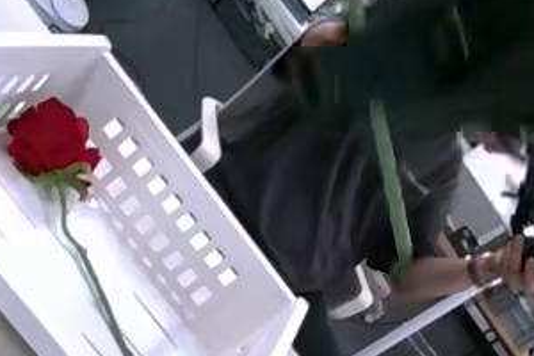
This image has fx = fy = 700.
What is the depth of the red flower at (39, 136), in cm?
66.3
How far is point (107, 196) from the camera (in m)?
0.770
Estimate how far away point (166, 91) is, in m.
3.505
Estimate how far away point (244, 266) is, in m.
0.779
